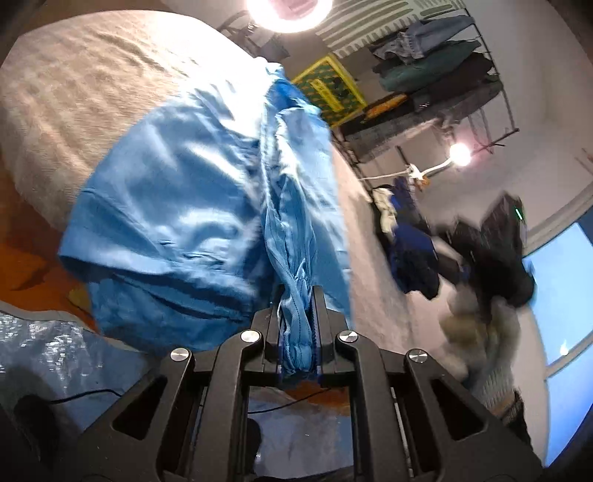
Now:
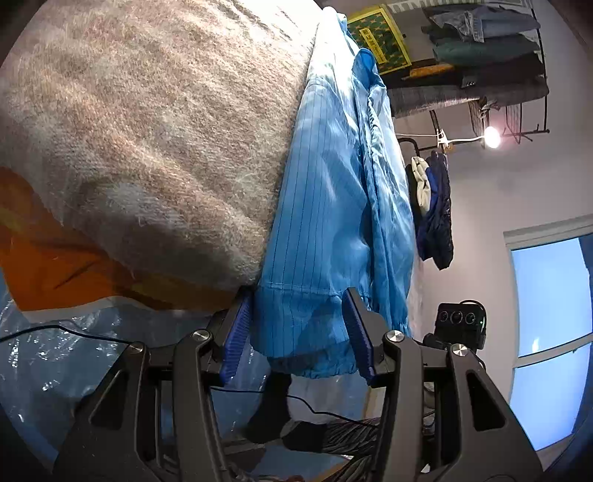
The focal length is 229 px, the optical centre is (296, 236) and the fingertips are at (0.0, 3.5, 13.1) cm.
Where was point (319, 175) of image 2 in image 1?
[144, 137]
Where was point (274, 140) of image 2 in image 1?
[128, 129]
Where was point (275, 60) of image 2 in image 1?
[160, 88]
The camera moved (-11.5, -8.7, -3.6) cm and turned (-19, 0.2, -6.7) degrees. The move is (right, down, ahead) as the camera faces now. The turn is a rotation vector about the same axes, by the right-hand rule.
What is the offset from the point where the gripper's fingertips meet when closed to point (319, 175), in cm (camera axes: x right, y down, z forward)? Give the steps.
In image 1: (144, 137)
Lens distortion: too large to triangulate
Estimated depth ≈ 13.4 cm
Right of the camera = (x - centre x) · depth / focal length = (319 - 296) · 13.4 / 229 = 1.3 cm
Down from the camera = (y - centre y) · depth / focal length = (175 - 236) · 13.4 / 229 = -3.6 cm
From the fingertips = (right, down, depth) - fingertips = (1.3, -3.6, 13.4) - (0.0, 3.5, 13.1) = (1.3, -7.1, 0.3) cm
Between the fingers? no
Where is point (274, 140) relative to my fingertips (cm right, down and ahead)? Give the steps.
In image 1: (128, 129)
Lens distortion: too large to triangulate
Estimated depth ≈ 13.5 cm
Right of the camera ≈ -1.4 cm
Down from the camera ≈ -6.0 cm
From the fingertips = (right, down, depth) - fingertips = (-1.4, -6.0, 13.5) - (0.0, 3.5, 13.1) = (-1.4, -9.5, 0.4) cm
Between the fingers? no
